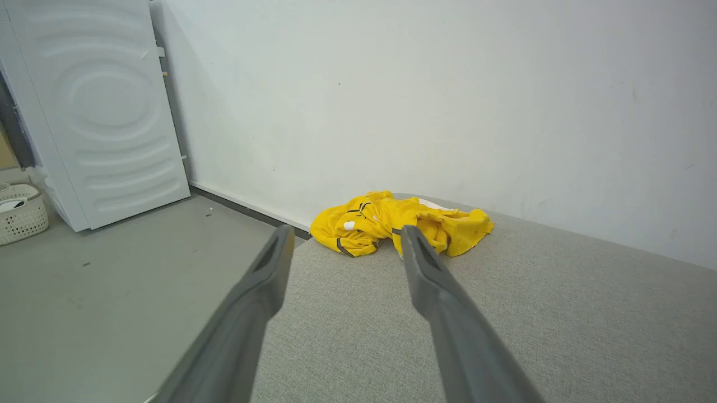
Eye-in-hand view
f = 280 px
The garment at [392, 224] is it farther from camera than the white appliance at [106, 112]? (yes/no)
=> No.
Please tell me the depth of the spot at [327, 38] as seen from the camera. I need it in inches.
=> 30.3 in.
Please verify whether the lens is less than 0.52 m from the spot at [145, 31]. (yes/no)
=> No.
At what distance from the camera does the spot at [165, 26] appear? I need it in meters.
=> 1.174 m.
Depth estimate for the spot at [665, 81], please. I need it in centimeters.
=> 43.7 cm.
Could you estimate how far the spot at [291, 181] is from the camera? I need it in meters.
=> 1.067 m.
